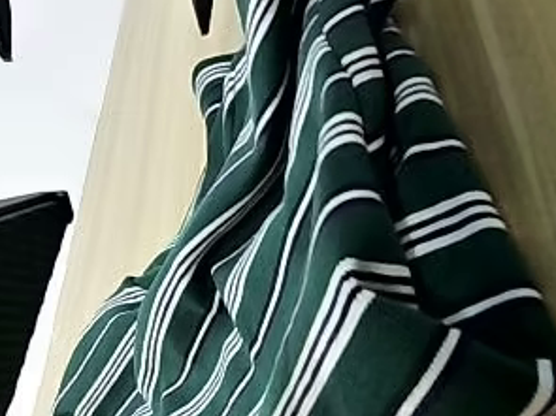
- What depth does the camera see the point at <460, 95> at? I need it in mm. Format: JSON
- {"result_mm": 136}
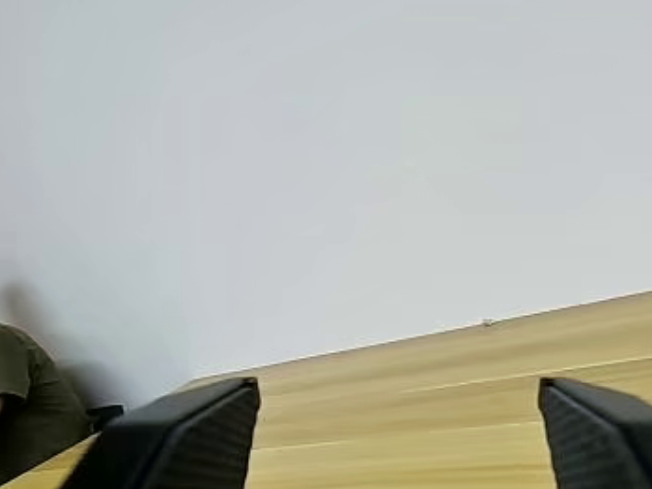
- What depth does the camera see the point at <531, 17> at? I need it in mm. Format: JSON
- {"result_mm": 697}
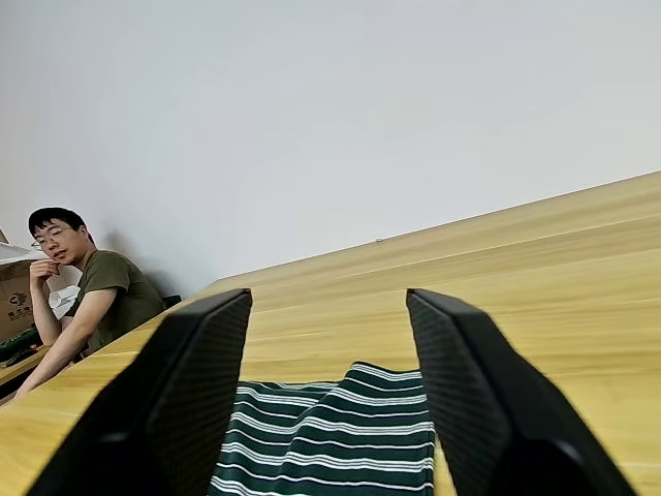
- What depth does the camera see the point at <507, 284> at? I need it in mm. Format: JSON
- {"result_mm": 417}
